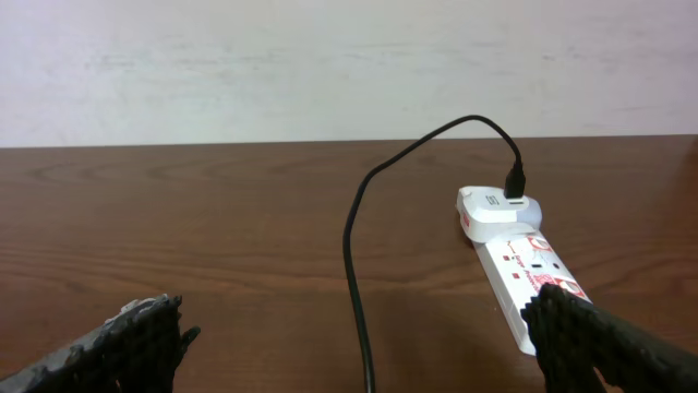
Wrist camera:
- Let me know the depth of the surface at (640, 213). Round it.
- 16 in
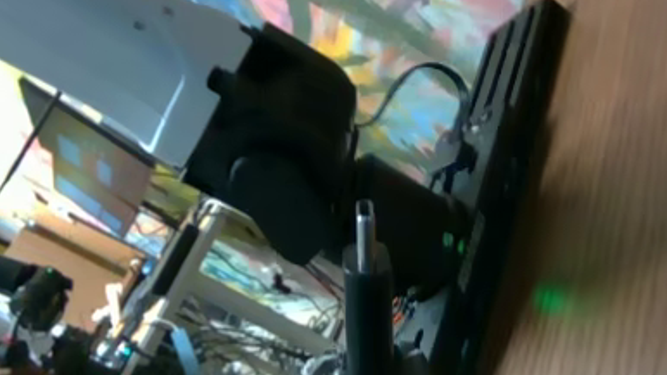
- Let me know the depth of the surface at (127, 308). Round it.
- 82 in
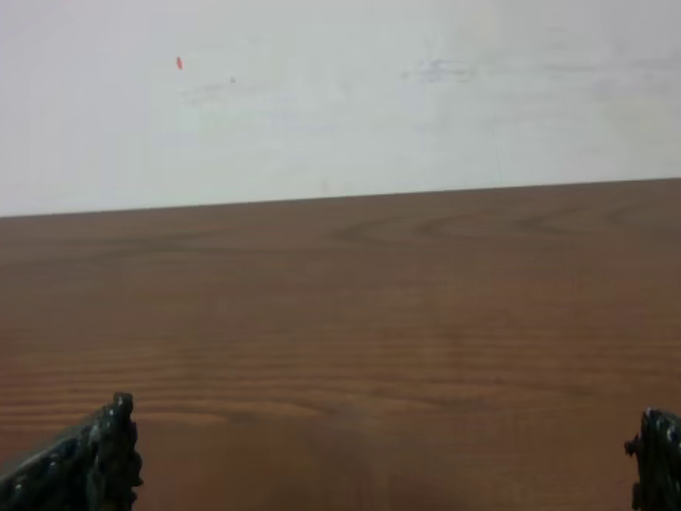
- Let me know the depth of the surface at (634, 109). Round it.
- 22 in
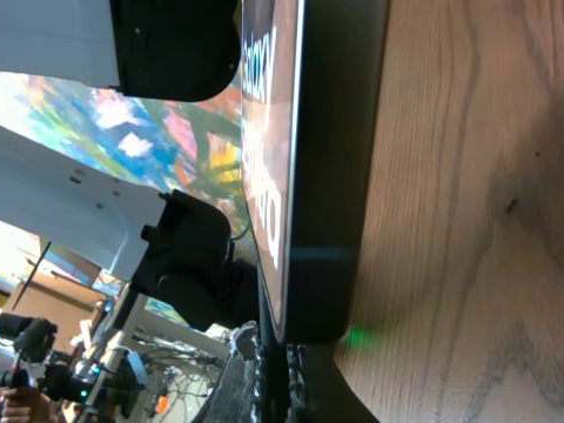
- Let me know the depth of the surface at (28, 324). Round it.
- 38 in
